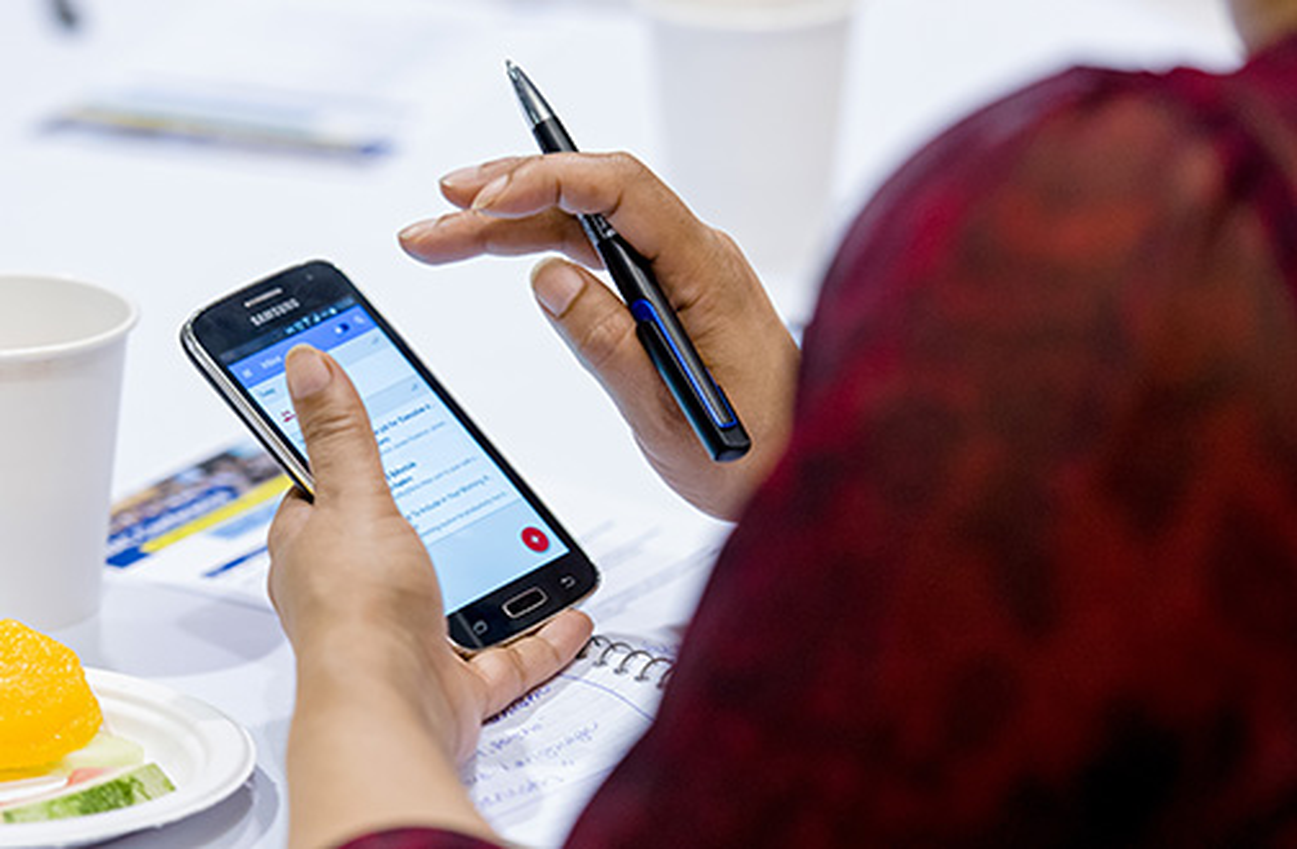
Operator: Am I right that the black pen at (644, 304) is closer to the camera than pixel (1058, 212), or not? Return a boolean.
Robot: False
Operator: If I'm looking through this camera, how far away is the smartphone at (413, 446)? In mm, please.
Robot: 797mm, roughly.
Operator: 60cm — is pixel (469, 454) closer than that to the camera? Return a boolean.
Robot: False
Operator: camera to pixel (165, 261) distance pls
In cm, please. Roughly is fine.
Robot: 108cm, roughly.
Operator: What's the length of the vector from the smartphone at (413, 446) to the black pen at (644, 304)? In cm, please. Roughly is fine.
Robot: Looks like 8cm.
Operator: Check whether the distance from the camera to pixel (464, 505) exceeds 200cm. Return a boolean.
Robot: False
